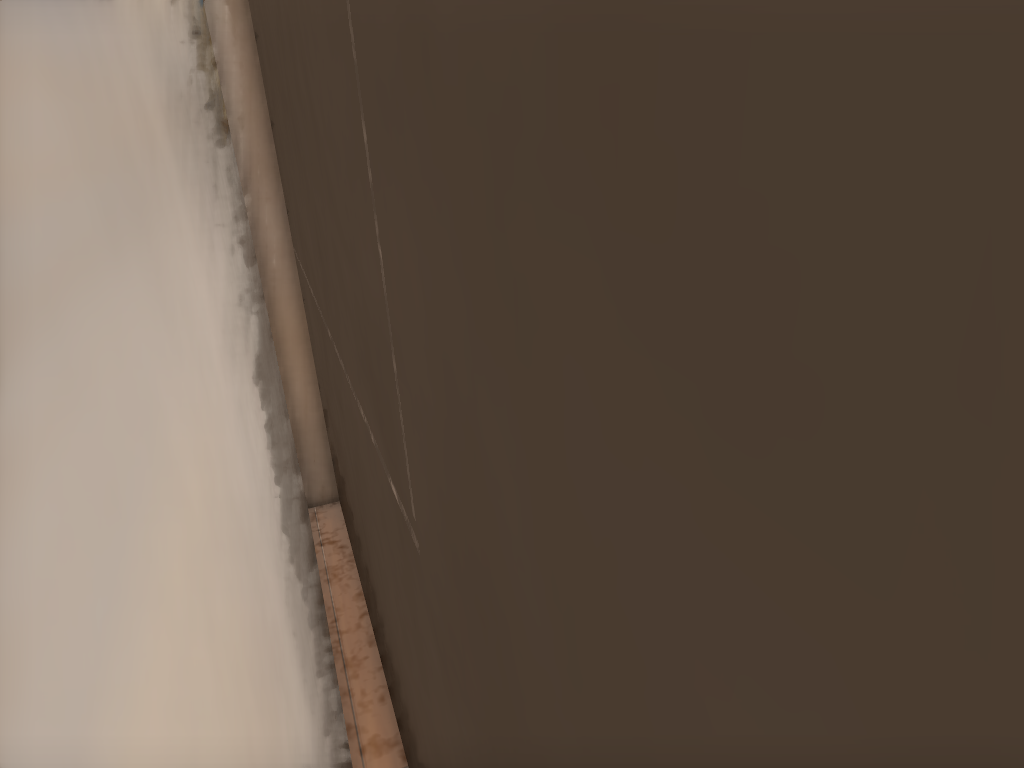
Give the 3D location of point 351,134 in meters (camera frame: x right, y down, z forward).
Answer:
(-0.112, -0.174, 0.446)

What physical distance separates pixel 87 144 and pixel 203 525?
0.10 m

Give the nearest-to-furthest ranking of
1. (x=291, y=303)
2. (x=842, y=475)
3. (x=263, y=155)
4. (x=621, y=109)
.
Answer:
1. (x=842, y=475)
2. (x=621, y=109)
3. (x=263, y=155)
4. (x=291, y=303)

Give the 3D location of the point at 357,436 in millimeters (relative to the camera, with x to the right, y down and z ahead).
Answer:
(-216, 73, 894)

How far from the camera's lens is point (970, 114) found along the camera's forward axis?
0.07 m

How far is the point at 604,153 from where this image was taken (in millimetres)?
135

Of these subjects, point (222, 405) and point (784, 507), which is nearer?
point (784, 507)

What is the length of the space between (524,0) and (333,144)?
435 mm

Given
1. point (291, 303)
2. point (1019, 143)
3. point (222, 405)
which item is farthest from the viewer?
point (291, 303)

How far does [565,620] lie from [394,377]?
288mm

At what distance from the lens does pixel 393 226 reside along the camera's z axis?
36.5cm

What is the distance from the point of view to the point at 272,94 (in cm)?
130.5

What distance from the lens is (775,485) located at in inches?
4.10

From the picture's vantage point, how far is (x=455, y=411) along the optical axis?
1.006 feet

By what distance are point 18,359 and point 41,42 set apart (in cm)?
7.2

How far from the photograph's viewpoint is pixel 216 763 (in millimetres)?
136

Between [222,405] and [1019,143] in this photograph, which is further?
[222,405]

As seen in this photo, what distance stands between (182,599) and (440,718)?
532mm

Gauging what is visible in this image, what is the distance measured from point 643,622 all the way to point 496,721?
23.6cm

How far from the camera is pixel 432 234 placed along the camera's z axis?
0.28 m

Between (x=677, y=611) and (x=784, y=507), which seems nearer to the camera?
(x=784, y=507)

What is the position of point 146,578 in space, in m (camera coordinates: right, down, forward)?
(-0.064, 0.034, 0.112)

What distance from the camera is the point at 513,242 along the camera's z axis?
19.4 centimetres
